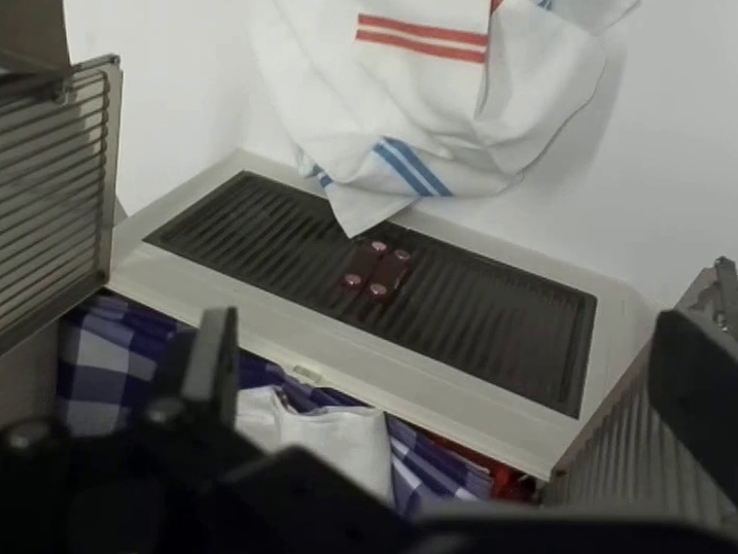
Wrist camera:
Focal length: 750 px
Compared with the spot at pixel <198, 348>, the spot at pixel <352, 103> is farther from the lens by 592 mm.
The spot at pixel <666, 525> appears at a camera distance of 101 mm.
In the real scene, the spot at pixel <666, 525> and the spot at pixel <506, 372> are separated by 515 mm, point to point.
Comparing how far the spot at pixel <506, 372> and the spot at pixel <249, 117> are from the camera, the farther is the spot at pixel <249, 117>.
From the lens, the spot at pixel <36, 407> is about 628 mm away.
